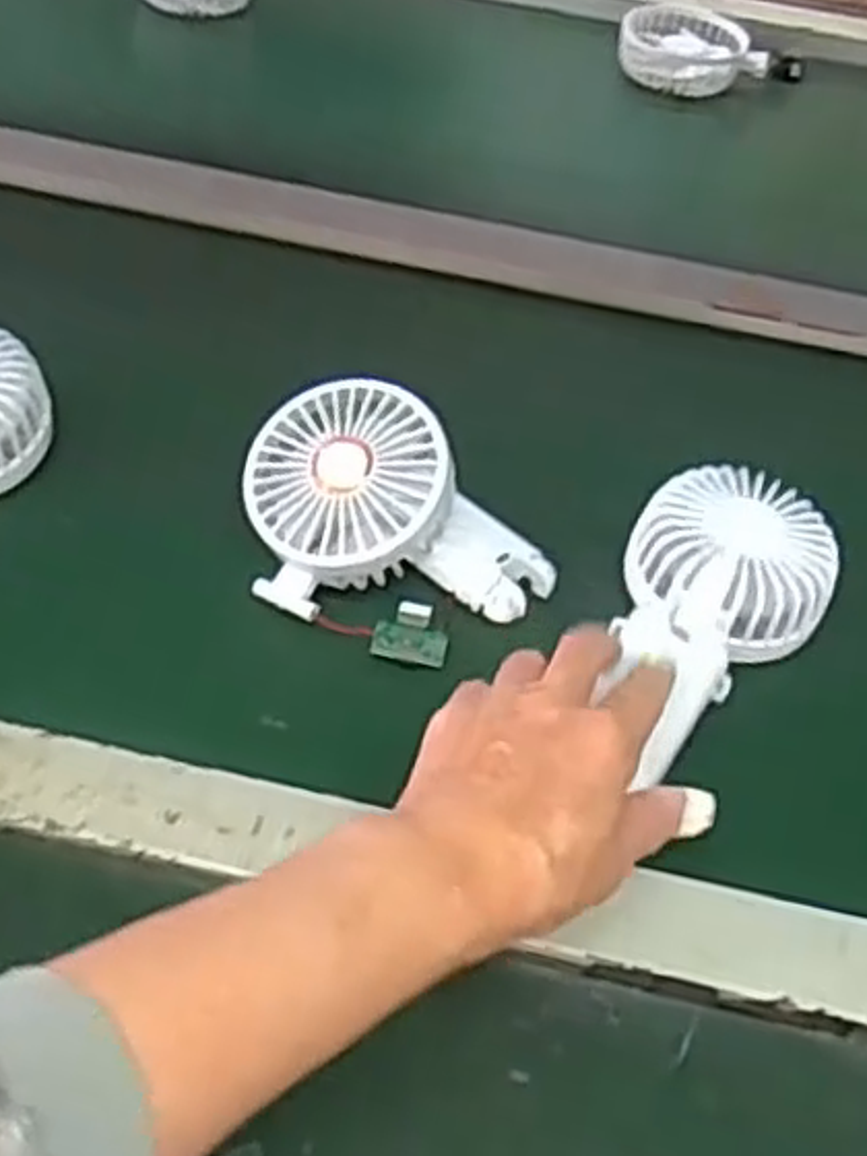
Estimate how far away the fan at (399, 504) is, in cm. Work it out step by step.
Opposite edges: (252, 582), (556, 582)
True size ~ 13.0 cm
Size in pixels = 556 - 252 = 304 px
Focal length ~ 1270 px
Distance = focal length * true size / size in pixels = 1270 * 13.0 / 304 = 54.3 cm
